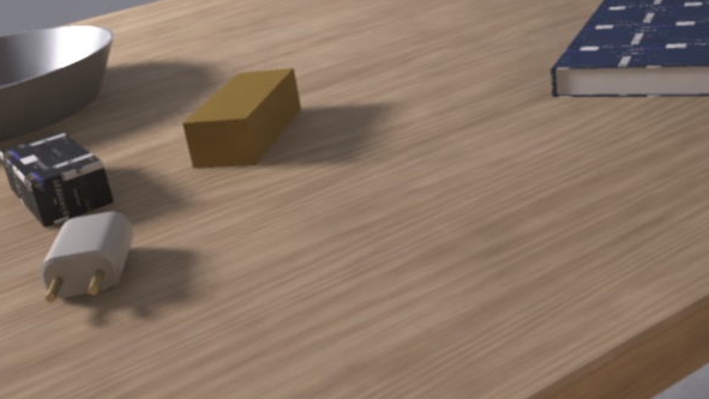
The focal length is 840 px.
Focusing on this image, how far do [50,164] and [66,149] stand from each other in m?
0.02

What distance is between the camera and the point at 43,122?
0.64 m

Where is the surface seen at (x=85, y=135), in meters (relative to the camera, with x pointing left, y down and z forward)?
(0.197, -0.046, 0.606)

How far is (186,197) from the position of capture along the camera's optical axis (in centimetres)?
47.0

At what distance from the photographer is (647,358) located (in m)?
0.30

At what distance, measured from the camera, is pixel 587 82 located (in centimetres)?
51.8

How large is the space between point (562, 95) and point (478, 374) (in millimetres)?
282

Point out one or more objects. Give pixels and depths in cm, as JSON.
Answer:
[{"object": "charger", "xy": [86, 255], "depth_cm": 37.2}, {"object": "block", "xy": [242, 119], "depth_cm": 48.8}, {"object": "book", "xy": [694, 42], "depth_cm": 52.4}, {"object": "box", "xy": [56, 177], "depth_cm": 45.6}]

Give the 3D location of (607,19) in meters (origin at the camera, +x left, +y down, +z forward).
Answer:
(-0.179, -0.128, 0.603)

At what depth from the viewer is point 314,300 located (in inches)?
13.70

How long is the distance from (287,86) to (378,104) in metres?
0.06

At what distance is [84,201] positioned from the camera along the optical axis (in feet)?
1.54

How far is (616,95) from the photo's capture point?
0.51 m

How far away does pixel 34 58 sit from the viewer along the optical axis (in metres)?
0.79
